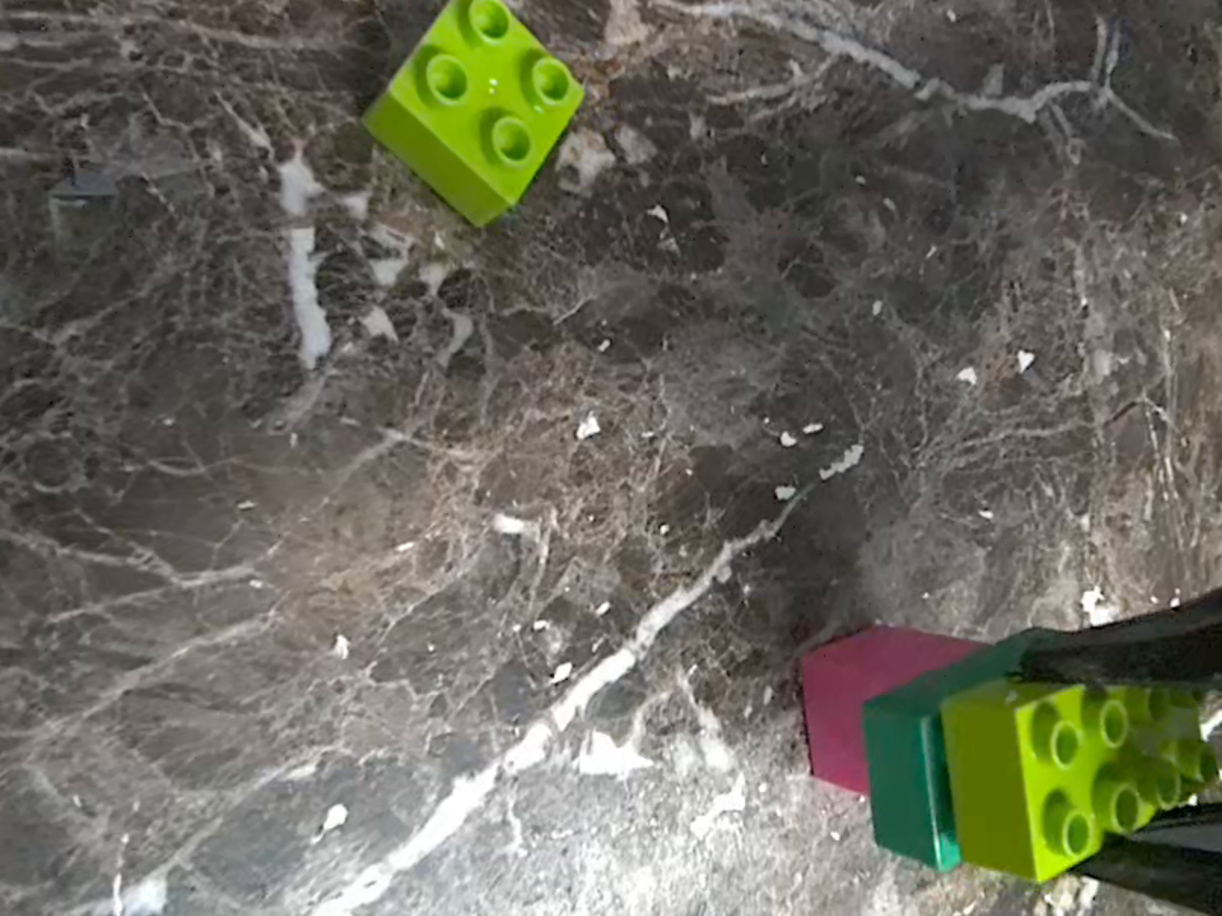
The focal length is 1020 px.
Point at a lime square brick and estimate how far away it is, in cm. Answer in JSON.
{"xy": [482, 100], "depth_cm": 20.5}
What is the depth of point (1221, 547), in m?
0.387
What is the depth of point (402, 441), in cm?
21.2
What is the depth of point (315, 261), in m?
0.204
